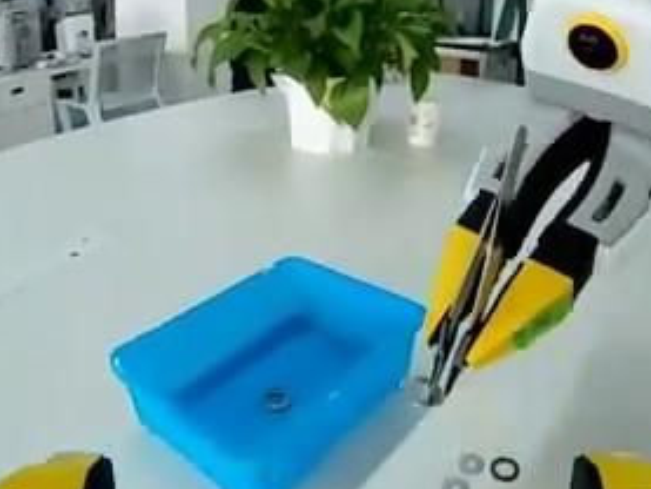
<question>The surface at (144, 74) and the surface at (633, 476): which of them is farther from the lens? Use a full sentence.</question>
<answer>For the surface at (144, 74) versus the surface at (633, 476), the deeper object is the surface at (144, 74).</answer>
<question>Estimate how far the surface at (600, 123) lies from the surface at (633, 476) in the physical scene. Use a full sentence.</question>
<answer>Measured in 3D, the distance from the surface at (633, 476) to the surface at (600, 123) is 176 millimetres.</answer>
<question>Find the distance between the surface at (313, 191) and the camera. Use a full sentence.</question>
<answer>The depth of the surface at (313, 191) is 647 millimetres.</answer>
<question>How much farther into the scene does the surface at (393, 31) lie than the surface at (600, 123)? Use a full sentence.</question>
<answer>Depth-wise, the surface at (393, 31) exceeds the surface at (600, 123) by 448 millimetres.</answer>
